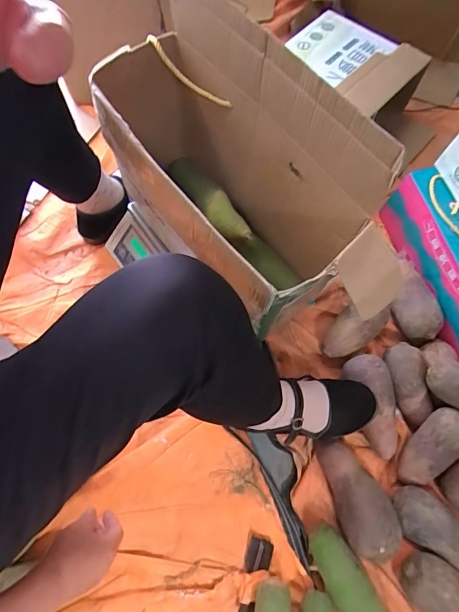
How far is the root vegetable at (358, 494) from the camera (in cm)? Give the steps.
Endpoints: (334, 440), (385, 561)
Actual size ≈ 19.7 cm
Apparent size = √((385 − 334)² + (561 − 440)²) = 131 px
Focal length ≈ 390 px
Depth = focal length × actual size / apparent size = 390 × 19.7 / 131 = 58.6 cm
